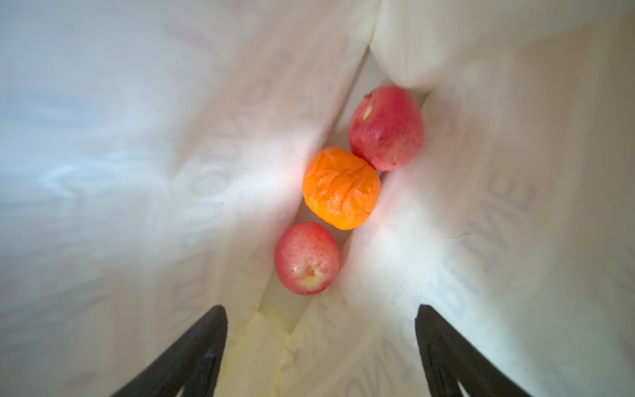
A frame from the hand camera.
> To close up the space between the gripper and the orange fruit near 342,184, which way should the gripper move sideways?
[A] right [B] left
[A]
> Going from the orange fruit near 342,184 to the round red apple near 307,251, what are the camera-frame left/right, up/down and forward/back distances?
[A] left: 2.8 cm, down: 5.4 cm, forward: 2.1 cm [B] right: 2.8 cm, up: 5.4 cm, forward: 2.1 cm [C] left: 2.8 cm, up: 5.4 cm, forward: 2.1 cm [D] right: 2.8 cm, down: 5.4 cm, forward: 2.1 cm
[A]
